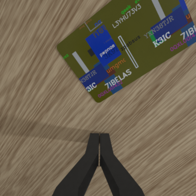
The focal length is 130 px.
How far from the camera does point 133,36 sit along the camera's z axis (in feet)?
0.29

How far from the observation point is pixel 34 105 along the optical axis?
110mm

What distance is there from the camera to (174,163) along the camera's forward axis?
12.6cm

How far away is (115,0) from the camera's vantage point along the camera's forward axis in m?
0.08

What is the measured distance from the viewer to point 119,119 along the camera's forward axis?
0.11 m

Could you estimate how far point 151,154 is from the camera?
12.4cm

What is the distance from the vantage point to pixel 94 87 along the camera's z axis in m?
0.10

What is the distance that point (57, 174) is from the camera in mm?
136
